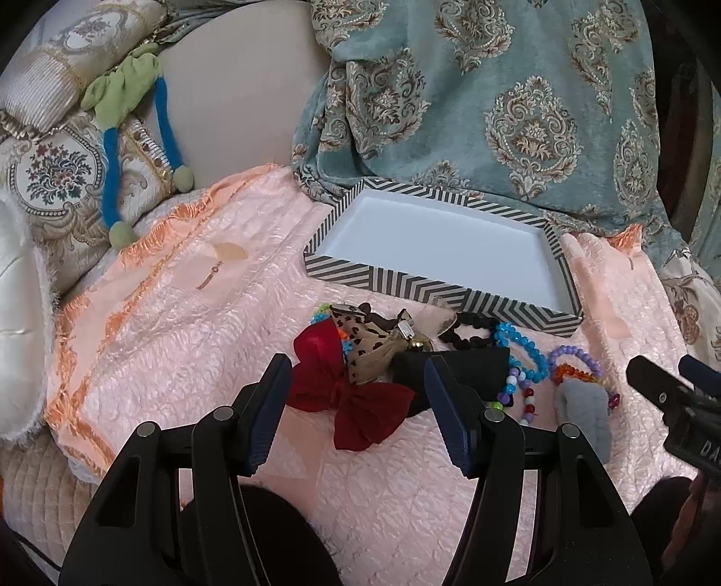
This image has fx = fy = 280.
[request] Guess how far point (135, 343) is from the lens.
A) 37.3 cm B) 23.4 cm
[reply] B
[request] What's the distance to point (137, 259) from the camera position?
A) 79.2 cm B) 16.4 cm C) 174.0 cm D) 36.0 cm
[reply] D
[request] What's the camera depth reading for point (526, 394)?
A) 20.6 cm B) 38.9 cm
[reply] A
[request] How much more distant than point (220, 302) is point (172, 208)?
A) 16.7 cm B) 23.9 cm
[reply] B
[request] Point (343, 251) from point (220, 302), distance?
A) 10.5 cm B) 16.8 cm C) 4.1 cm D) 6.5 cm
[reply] B
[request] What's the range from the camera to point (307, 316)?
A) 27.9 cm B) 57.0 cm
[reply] A
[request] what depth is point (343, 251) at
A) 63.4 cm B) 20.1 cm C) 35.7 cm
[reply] C
